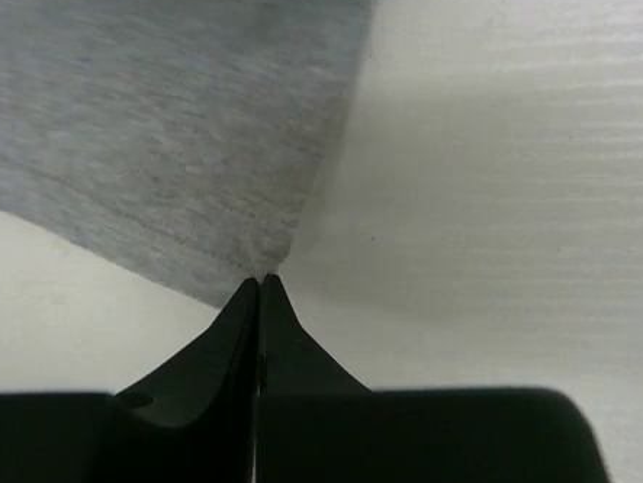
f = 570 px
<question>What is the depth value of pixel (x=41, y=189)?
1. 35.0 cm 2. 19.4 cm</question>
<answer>2</answer>
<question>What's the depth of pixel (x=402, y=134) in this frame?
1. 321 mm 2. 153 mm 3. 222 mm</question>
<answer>2</answer>
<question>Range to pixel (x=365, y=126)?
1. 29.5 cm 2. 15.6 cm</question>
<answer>2</answer>
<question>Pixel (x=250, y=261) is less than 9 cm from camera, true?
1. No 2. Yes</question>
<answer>1</answer>
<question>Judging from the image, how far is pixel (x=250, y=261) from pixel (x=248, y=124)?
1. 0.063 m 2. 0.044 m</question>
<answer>2</answer>
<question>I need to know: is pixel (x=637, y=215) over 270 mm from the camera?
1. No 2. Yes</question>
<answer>1</answer>
